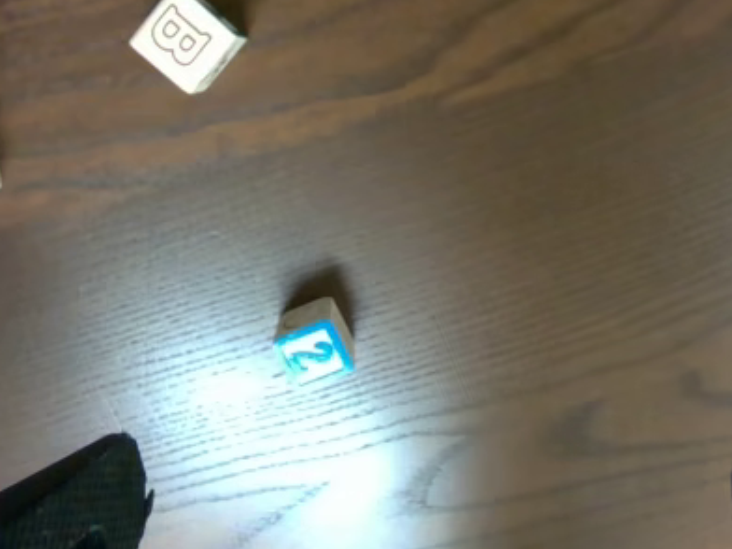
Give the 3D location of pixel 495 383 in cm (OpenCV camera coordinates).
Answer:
(7.2, 6.0, 32.9)

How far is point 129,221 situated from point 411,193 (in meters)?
0.133

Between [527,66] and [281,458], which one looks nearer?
[527,66]

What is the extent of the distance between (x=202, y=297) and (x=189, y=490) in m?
0.113

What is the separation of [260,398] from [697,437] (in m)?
0.255

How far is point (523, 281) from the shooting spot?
310 mm

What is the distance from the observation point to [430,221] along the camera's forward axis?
11.77 inches

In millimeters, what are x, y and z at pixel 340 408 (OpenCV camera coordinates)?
(-13, 72, 331)

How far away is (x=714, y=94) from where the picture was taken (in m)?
0.280

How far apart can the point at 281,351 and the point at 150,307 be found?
0.239ft

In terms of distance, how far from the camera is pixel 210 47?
0.243 meters

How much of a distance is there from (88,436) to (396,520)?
174 millimetres

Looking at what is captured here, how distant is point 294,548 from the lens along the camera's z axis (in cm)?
36.0

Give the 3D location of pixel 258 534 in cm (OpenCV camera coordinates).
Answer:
(-6.0, 14.8, 35.6)

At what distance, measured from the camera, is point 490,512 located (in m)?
0.357

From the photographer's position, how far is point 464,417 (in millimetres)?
335

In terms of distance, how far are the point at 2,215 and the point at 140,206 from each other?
0.061 meters

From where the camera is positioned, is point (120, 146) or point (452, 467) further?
point (452, 467)

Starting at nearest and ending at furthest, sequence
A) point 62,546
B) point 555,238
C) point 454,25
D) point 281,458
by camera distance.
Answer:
point 62,546
point 454,25
point 555,238
point 281,458

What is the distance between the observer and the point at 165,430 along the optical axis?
0.332 metres

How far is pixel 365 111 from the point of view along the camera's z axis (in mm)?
281

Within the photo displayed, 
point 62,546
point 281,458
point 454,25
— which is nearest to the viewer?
point 62,546

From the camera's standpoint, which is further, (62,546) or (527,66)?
(527,66)
